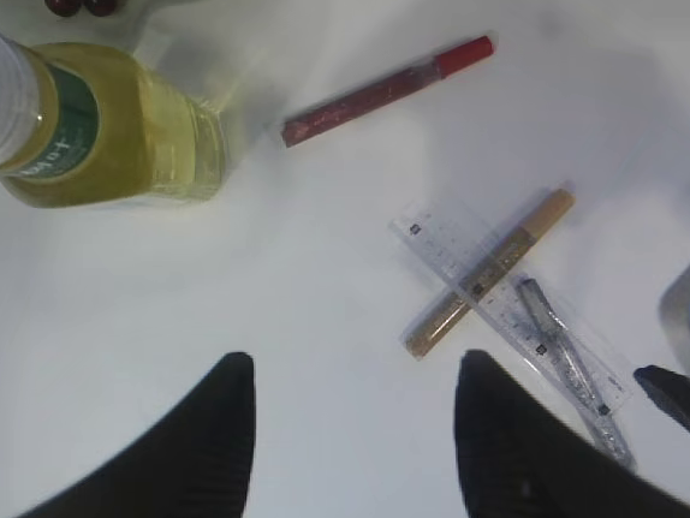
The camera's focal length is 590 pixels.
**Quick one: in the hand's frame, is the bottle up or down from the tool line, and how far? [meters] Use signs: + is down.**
-0.037

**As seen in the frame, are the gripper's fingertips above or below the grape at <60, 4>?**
below

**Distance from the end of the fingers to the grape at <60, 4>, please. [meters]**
0.299

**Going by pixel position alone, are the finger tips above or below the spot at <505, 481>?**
above

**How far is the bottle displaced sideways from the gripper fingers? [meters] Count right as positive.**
-0.089

